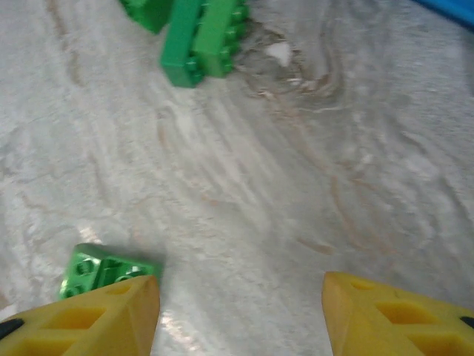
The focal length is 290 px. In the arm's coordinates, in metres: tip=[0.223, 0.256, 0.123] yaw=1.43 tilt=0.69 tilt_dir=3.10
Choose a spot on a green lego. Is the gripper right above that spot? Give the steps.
Green lego: at (100, 268)
Where the gripper would land: (254, 268)
Offset right in the image: about -0.095 m
Offset up in the image: about 0.003 m
Image right, in the arm's axes = (cos(yaw), sin(yaw)) = (cos(1.43), sin(1.43)) = (0.140, 0.990)
Image up, in the arm's axes = (-sin(yaw), cos(yaw)) = (-0.990, 0.140)
Move = offset right * image right + offset up * image up = -0.095 * (0.140, 0.990) + 0.003 * (-0.990, 0.140) = (-0.016, -0.094) m
Goal = tip + move = (0.223, 0.256) + (-0.016, -0.094) = (0.207, 0.162) m
Length of the move = sqrt((-0.016)^2 + (-0.094)^2) = 0.095 m
Lined up (within 0.02 m)? 0.095 >= 0.02, so no
